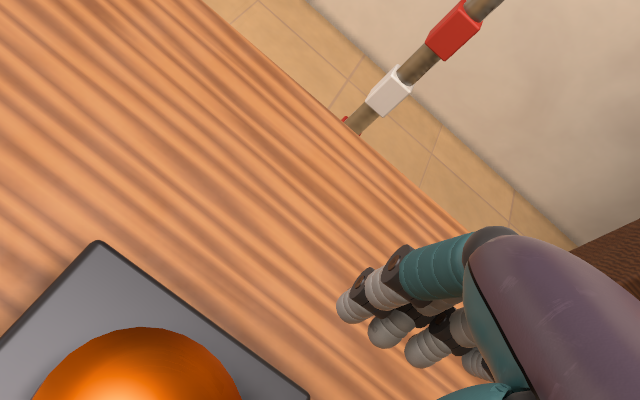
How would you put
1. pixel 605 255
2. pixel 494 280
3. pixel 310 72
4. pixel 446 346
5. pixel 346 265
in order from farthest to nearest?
1. pixel 310 72
2. pixel 605 255
3. pixel 346 265
4. pixel 446 346
5. pixel 494 280

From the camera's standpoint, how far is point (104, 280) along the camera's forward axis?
10.03 inches

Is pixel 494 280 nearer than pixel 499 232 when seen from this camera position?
Yes

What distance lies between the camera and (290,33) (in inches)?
71.78

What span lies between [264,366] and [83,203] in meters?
0.13

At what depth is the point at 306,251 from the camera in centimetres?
37.2

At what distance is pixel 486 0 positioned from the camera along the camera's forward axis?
903mm

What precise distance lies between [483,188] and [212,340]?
1.89 m

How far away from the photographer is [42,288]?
0.27 meters

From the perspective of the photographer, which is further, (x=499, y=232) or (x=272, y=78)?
(x=272, y=78)

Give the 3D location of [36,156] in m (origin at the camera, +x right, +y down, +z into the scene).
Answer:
(-0.155, -0.024, 0.297)

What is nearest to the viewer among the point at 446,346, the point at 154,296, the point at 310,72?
the point at 446,346

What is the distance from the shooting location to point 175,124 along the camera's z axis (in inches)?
14.22

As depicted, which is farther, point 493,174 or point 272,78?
point 493,174

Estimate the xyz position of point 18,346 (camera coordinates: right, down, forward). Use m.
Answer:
(-0.124, 0.060, 0.222)

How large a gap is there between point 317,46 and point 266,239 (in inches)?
63.63

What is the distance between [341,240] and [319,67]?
4.936 ft

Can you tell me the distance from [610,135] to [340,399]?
1875 millimetres

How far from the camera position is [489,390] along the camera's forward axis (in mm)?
96

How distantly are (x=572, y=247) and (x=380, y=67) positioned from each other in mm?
1065

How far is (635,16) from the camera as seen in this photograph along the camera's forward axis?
5.324ft

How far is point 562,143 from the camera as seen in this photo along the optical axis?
1.96 metres

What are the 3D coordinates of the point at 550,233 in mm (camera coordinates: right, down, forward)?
(914, 133, 2152)
